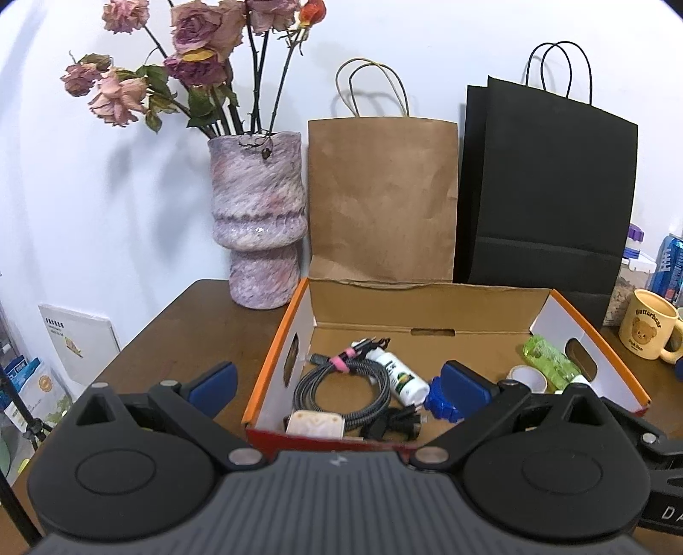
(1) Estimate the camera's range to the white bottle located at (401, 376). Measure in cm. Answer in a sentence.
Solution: The range from the camera to the white bottle located at (401, 376) is 28.5cm.
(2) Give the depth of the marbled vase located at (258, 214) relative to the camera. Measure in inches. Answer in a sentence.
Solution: The depth of the marbled vase located at (258, 214) is 14.7in.
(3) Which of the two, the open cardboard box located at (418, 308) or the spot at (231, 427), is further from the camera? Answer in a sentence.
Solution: Measured from the camera, the farther of the open cardboard box located at (418, 308) and the spot at (231, 427) is the open cardboard box located at (418, 308).
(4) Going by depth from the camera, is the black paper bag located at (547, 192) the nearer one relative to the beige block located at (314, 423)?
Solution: no
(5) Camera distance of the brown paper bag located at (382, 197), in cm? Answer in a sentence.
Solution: Looking through the camera, the brown paper bag located at (382, 197) is about 40.6cm away.
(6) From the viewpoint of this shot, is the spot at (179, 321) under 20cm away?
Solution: no
